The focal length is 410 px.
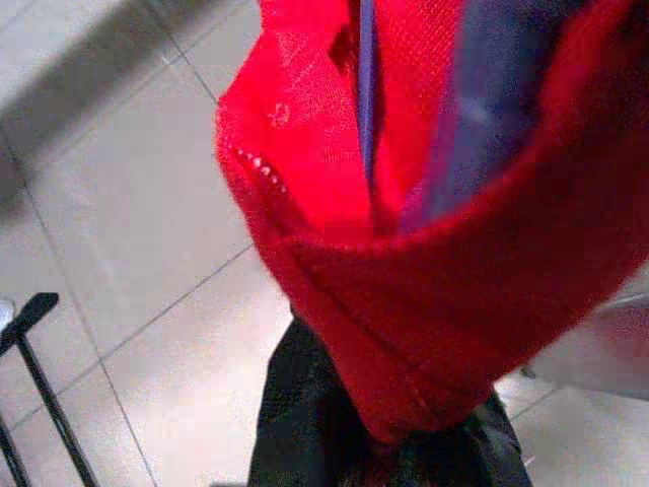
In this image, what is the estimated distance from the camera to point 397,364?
0.054 m

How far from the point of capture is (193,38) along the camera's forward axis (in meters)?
0.972

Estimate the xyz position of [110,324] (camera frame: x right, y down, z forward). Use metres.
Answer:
(-0.466, 0.165, 0.864)

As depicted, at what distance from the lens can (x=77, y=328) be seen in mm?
877

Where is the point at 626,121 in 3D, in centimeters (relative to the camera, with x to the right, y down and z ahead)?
(2.9, -1.2, 4.1)

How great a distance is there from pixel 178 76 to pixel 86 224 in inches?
15.87

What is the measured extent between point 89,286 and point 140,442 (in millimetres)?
347

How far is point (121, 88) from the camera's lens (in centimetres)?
98.2

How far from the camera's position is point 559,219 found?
0.044 metres

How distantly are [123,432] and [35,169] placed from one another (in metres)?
0.656

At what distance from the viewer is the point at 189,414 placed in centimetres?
79.1

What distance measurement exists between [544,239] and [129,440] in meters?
0.947

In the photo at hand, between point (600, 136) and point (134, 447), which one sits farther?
point (134, 447)

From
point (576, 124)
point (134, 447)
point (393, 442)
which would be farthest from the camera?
point (134, 447)

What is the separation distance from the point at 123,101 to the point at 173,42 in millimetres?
189

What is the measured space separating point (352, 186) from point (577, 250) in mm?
30

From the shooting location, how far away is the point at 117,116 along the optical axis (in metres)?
0.968

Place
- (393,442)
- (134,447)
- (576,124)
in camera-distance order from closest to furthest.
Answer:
(576,124) < (393,442) < (134,447)

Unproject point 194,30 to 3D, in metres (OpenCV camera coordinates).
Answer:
(-0.326, -0.516, 0.975)

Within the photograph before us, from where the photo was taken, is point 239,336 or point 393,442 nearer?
point 393,442

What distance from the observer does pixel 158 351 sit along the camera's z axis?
2.723 ft

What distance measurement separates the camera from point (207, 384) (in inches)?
31.34
